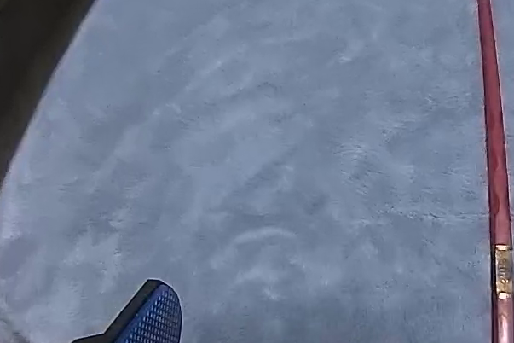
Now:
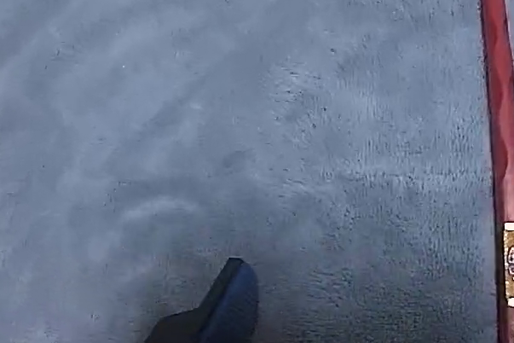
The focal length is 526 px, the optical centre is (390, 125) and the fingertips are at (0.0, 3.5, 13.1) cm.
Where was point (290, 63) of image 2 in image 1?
[355, 140]
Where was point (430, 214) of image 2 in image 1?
[447, 239]
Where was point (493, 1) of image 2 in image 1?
[493, 98]
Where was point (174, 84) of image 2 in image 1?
[271, 151]
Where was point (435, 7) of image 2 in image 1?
[453, 103]
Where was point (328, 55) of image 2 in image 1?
[380, 135]
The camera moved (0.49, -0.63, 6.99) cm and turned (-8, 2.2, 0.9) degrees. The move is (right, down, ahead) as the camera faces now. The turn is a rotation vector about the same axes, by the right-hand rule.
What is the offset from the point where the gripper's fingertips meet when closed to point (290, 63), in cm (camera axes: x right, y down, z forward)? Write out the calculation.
Match in image 1: (355, 140)
Lens distortion: small
With the camera's turn undone = (355, 140) rotated by (8, -2.2, -0.9) degrees = (334, 67)
Shift in x = 334 − 290 = 44 px
Pixels from centre = 334 − 390 = -56 px
Depth = (focal length × move right − pixels from centre × move ahead) / shift = (526 × 0.49 − (-56) × 6.99) / 44 = (257.74 − (-391.44)) / 44 = 649.18 / 44 = 14.8 cm
Right of the camera = (x − centre x) × depth / focal length = (290 − 390) × 14.8 / 526 = -2.8 cm
Down from the camera = (y − centre y) × depth / focal length = (63 − 125) × 14.8 / 526 = -1.7 cm
Offset = (right, down, depth) − fingertips = (-2.8, -1.7, 14.8) − (0.0, 3.5, 13.1) = (-2.8, -5.2, 1.7) cm
Between the fingers? no
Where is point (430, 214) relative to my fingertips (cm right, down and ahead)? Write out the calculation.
Match in image 1: (447, 239)
Lens distortion: small
With the camera's turn undone = (447, 239) rotated by (8, -2.2, -0.9) degrees = (427, 163)
Shift in y = 163 − 214 = -51 px
Pixels from centre = 163 − 125 = 38 px
Depth = (focal length × move down − pixels from centre × move ahead) / shift = (526 × (-0.63) − 38 × 6.99) / (-51) = (-331.38 − 265.62) / (-51) = -597 / (-51) = 11.7 cm
Right of the camera = (x − centre x) × depth / focal length = (430 − 390) × 11.7 / 526 = 0.9 cm
Down from the camera = (y − centre y) × depth / focal length = (214 − 125) × 11.7 / 526 = 2.0 cm
Offset = (right, down, depth) − fingertips = (0.9, 2.0, 11.7) − (0.0, 3.5, 13.1) = (0.9, -1.5, -1.4) cm
Between the fingers? maybe
